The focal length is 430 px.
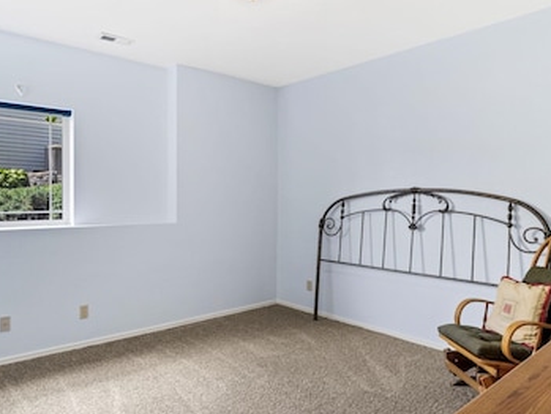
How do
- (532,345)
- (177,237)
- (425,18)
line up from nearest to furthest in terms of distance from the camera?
1. (532,345)
2. (425,18)
3. (177,237)

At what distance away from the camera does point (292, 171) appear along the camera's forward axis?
4.77 meters

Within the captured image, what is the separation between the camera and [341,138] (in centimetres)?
433

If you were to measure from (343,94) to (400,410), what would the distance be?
9.36 ft

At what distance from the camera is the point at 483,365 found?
2.41 metres

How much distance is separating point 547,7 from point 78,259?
3.76m

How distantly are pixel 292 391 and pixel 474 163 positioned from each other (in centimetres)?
218

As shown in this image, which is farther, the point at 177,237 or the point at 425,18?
the point at 177,237

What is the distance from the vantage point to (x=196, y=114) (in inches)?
164

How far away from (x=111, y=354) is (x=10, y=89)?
2.20m

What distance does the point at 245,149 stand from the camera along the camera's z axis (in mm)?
4622

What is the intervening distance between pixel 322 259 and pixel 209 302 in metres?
1.23

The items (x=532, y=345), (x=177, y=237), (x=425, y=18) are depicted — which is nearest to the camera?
(x=532, y=345)

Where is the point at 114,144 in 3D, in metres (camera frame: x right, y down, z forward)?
(-1.46, -0.56, 3.71)

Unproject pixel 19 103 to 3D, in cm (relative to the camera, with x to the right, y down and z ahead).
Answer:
(-202, -82, 315)

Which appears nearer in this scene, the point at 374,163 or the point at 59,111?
the point at 59,111

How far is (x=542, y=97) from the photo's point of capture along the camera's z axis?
3.22 metres

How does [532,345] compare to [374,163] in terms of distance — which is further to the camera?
[374,163]

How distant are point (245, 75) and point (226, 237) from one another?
1.68 metres

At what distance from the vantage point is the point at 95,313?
3371 mm

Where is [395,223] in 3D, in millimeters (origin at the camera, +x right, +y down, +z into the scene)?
(1014, 152, 3969)

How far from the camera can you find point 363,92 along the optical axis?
4157mm

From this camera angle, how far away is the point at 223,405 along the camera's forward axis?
8.15 ft
